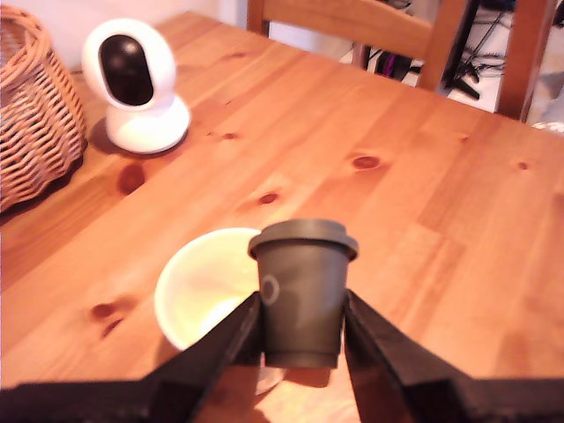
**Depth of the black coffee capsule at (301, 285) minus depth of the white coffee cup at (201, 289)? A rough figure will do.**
Approximately -0.15 meters

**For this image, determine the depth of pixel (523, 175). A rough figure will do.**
Approximately 0.39 meters

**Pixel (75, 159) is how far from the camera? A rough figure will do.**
Approximately 0.39 meters

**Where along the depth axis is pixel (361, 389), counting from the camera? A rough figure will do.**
Approximately 0.10 meters

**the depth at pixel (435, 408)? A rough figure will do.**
Approximately 0.06 meters

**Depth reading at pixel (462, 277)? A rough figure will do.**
Approximately 0.32 meters

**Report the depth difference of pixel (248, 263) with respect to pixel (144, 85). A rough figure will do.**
Approximately -0.10 meters

